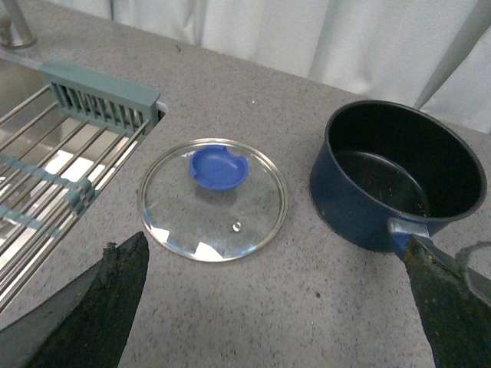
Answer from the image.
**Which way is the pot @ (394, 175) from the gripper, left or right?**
Right.

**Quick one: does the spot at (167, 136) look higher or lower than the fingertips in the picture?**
Higher.

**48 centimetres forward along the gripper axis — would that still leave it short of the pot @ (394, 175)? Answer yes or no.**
No.

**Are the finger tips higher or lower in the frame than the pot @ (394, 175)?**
Lower.

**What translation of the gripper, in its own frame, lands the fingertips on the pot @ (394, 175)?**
19.3 centimetres right; 12.5 centimetres down; 28.9 centimetres forward.

